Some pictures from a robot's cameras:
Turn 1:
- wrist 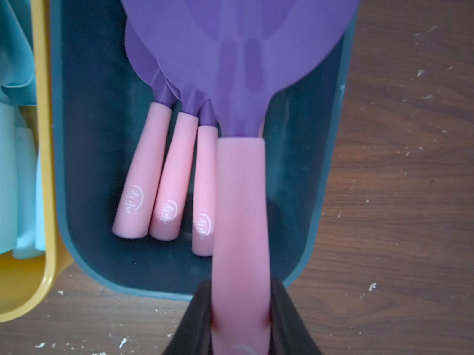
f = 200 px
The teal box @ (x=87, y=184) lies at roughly 13.0 cm from the camera.
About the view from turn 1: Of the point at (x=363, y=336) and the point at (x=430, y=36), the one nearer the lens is the point at (x=430, y=36).
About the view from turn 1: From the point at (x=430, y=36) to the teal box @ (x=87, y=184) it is 30.9 cm.
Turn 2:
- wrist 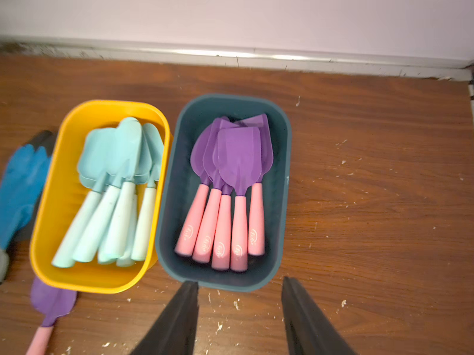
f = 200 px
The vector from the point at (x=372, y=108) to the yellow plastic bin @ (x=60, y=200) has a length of 54.5 cm.
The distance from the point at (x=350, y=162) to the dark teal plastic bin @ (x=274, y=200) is 15.4 cm.
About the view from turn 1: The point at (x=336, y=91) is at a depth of 12.9 cm.
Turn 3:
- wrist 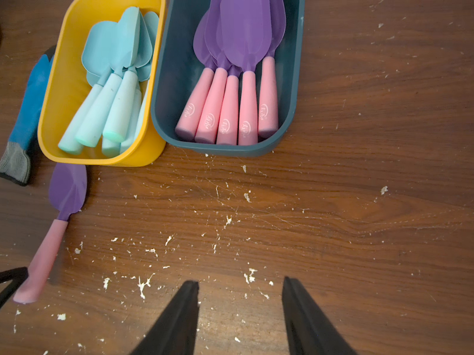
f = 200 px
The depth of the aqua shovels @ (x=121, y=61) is 29.4 cm.
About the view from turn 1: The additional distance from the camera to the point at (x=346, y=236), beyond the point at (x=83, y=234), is 7.8 cm.
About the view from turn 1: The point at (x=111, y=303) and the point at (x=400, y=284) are 30.8 cm apart.
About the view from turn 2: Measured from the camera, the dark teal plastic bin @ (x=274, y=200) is 31.2 cm away.
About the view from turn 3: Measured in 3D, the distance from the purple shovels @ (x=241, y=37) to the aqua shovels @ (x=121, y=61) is 17.9 cm.
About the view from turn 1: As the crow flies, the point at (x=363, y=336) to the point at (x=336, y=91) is 25.4 cm.
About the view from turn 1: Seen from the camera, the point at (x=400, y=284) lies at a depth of 22.1 cm.
